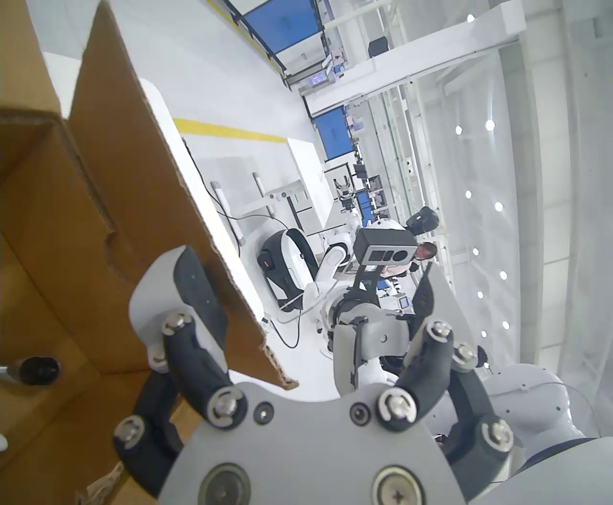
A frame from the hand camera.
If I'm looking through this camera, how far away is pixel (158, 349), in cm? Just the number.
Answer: 7.8
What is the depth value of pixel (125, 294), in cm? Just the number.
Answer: 18.7
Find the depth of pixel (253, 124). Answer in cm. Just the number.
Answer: 258.7
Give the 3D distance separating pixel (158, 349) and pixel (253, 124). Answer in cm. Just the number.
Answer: 299.7
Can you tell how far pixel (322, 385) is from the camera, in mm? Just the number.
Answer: 2494
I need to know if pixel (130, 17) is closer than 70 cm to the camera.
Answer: No.
